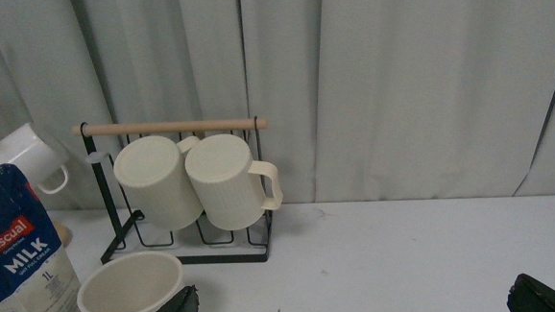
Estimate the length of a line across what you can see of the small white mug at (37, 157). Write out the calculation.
Physical size ≈ 9.6 cm
Endpoints: (7, 136), (67, 179)
Size in the image = √((67 - 7)² + (179 - 136)²) = 74 px
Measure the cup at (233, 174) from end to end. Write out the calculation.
Physical size ≈ 11.7 cm
Endpoints: (214, 136), (256, 221)
Size in the image = √((256 - 214)² + (221 - 136)²) = 95 px
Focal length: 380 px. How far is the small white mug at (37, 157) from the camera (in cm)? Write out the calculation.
Depth = focal length × physical size / size in the image = 380 × 9.6 / 74 = 49.3 cm
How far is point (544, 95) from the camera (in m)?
0.525
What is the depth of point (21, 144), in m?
0.485
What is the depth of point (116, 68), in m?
0.517
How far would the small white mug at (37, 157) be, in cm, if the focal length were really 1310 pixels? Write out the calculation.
Depth = focal length × physical size / size in the image = 1310 × 9.6 / 74 = 169.9 cm
